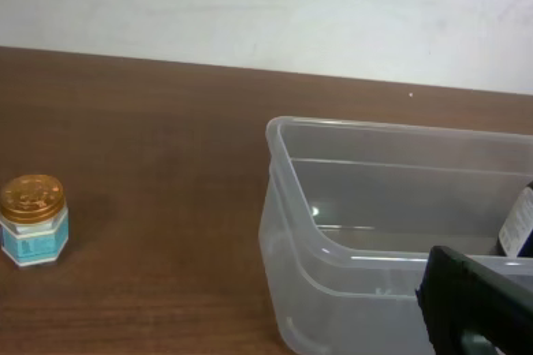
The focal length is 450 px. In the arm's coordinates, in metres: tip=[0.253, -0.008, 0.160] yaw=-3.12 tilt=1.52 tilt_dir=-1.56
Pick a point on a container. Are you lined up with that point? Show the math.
Container: pixel (347, 265)
Going straight down, the gripper lands: below the image
Gap right in the image ≈ 0.079 m
Gap up in the image ≈ 0.084 m
Image right, in the arm's axes = (cos(yaw), sin(yaw)) = (cos(-3.12), sin(-3.12)) = (-1.000, -0.022)
Image up, in the arm's axes = (-sin(yaw), cos(yaw)) = (0.022, -1.000)
Move = gap right × image right + gap up × image up = 0.079 × (-1.000, -0.022) + 0.084 × (0.022, -1.000) = (-0.077, -0.086) m
Target = tip + move = (0.253, -0.008) + (-0.077, -0.086) = (0.176, -0.094) m
Distance to move = √((-0.077)² + (-0.086)²) = 0.115 m
Lined up (within 0.02 m)? 0.115 ≥ 0.02, so no
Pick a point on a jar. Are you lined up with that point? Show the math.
Jar: pixel (33, 220)
Going straight down, the gripper lands: below the image
Gap right in the image ≈ -0.093 m
Gap up in the image ≈ 0.142 m
Image right, in the arm's axes = (cos(yaw), sin(yaw)) = (cos(-3.12), sin(-3.12)) = (-1.000, -0.022)
Image up, in the arm's axes = (-sin(yaw), cos(yaw)) = (0.022, -1.000)
Move = gap right × image right + gap up × image up = -0.093 × (-1.000, -0.022) + 0.142 × (0.022, -1.000) = (0.096, -0.140) m
Target = tip + move = (0.253, -0.008) + (0.096, -0.140) = (0.349, -0.148) m
Distance to move = √(0.096² + (-0.140)²) = 0.170 m
Lined up (within 0.02 m)? 0.170 ≥ 0.02, so no
